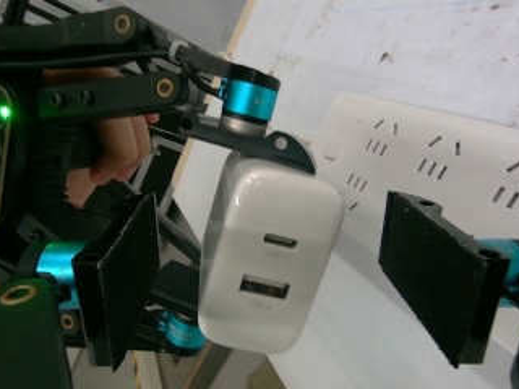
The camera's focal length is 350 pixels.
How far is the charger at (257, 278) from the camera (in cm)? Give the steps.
Actual span ≈ 4.2 cm
Edge pixels: (238, 347), (289, 168)
Span in pixels = √((289 − 238)² + (347 − 168)²) = 186 px
Distance from the camera = focal length × actual span ÷ span in pixels = 350 × 4.2 ÷ 186 = 7.9 cm
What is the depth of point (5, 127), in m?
0.096
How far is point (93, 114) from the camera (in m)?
0.094
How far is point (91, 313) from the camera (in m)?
0.073
